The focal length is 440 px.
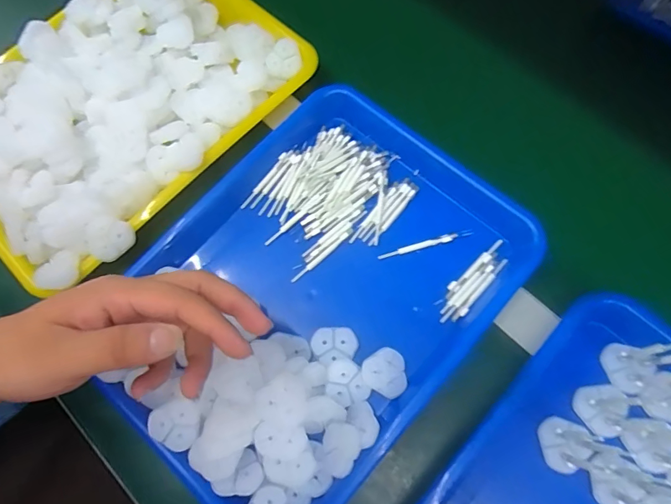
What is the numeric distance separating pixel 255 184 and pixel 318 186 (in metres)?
0.058

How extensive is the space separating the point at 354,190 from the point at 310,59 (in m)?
0.136

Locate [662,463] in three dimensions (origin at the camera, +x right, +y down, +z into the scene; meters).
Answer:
(0.232, 0.150, 0.308)

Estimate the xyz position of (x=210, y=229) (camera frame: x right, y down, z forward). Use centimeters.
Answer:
(-11.2, -2.0, 39.2)

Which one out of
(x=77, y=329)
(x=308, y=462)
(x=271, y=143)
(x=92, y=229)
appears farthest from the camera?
(x=271, y=143)

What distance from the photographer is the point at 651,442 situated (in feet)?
1.027

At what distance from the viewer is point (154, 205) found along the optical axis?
1.288ft

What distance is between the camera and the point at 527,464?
0.325 m

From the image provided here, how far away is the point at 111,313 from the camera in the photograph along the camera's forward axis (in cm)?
24.1

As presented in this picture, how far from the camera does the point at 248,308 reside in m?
0.286

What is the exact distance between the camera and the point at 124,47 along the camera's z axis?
0.425 meters

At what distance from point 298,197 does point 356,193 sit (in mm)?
53

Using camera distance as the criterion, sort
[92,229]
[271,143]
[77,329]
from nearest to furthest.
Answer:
[77,329] < [92,229] < [271,143]

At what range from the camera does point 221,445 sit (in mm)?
305

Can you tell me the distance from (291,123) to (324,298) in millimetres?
167

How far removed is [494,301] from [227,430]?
0.733 ft

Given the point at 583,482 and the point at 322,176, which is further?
the point at 322,176

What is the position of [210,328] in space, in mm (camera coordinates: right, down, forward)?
(-71, 43, 250)

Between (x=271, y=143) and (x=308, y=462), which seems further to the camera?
(x=271, y=143)

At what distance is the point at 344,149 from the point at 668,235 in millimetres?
570

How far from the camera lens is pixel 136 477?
333mm

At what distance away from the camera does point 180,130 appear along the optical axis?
40.3 centimetres

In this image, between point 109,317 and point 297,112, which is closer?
point 109,317
